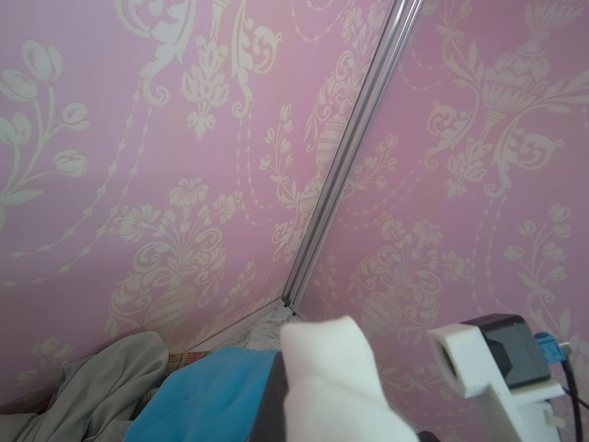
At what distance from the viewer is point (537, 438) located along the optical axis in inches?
5.47

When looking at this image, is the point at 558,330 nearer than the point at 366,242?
Yes

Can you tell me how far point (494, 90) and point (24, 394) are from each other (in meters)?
0.719

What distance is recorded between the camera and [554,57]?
352 millimetres

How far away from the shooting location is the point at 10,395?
29.4cm

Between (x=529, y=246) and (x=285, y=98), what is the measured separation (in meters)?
0.417

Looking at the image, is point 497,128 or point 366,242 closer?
point 497,128

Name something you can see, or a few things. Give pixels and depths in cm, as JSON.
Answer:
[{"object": "light grey cloth", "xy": [102, 381], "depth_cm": 32.1}]

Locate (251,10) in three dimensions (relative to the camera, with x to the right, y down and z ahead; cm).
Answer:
(-4.6, -20.8, 27.4)

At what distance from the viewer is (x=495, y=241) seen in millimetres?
426

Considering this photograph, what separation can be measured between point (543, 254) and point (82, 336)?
0.634 m

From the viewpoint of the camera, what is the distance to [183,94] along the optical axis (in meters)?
0.268

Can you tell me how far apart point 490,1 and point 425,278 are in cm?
42.0

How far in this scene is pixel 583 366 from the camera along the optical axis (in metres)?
0.386

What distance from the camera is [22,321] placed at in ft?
0.870

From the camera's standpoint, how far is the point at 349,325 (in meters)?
0.095

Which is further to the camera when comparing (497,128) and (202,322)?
(202,322)

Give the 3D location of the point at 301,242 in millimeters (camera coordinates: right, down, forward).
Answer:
(17, 46, 632)
